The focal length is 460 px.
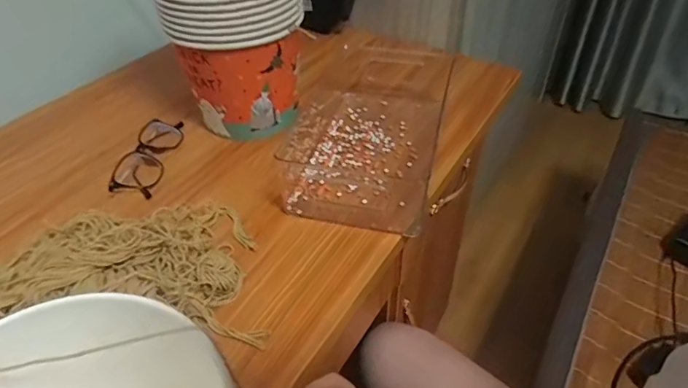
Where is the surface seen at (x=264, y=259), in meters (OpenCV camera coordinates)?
(-0.079, 0.065, 0.459)

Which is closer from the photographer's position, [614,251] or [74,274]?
[74,274]

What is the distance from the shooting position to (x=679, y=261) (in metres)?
0.83

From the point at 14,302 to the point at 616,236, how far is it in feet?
3.06

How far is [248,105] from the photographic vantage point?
0.55m

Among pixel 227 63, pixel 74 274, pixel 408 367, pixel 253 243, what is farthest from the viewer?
pixel 408 367

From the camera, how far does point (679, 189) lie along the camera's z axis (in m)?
0.93

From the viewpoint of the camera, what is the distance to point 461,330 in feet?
4.99

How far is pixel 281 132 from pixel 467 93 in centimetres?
30.2

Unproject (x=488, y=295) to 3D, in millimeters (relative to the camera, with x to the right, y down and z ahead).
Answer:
(452, 315, 1444)

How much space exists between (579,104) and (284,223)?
2011 millimetres

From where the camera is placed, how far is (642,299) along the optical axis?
0.78 m

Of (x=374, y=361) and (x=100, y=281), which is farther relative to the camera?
(x=374, y=361)

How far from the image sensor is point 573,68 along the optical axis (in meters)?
1.76

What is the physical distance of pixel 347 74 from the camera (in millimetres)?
664

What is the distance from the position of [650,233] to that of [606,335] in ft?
0.93

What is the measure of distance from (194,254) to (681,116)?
6.188 feet

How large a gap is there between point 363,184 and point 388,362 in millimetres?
238

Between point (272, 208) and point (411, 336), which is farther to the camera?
point (411, 336)

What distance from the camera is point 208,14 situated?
18.72 inches

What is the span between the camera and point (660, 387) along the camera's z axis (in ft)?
1.12

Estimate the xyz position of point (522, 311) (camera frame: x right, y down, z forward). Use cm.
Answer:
(54.9, 36.3, 142.3)

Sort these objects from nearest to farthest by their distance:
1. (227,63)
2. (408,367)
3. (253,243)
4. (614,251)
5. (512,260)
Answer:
(253,243) → (227,63) → (408,367) → (614,251) → (512,260)
